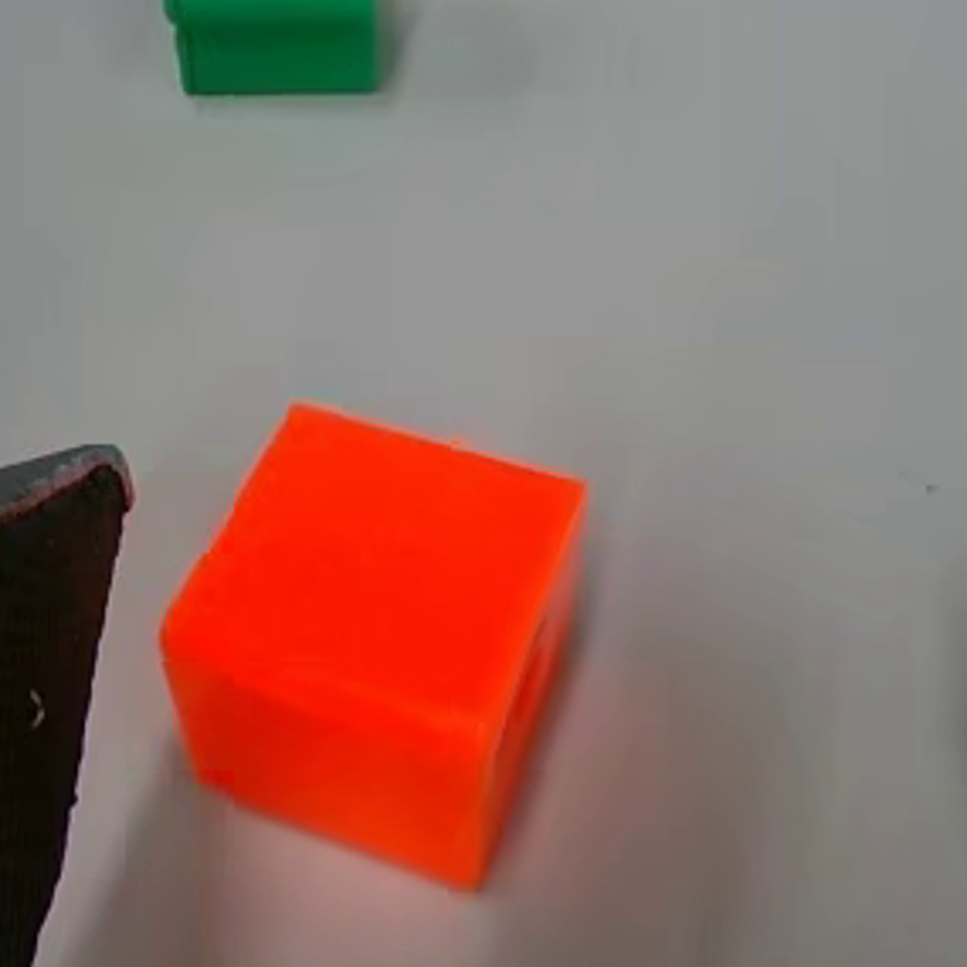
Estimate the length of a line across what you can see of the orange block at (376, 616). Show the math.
Physical size: about 3.7 cm
Edge pixels: (296, 825), (443, 445)
Size in the image = sqrt((443 - 296)^2 + (825 - 445)^2) = 407 px
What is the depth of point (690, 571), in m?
0.143
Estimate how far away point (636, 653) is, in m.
0.136
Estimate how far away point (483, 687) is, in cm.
10.4
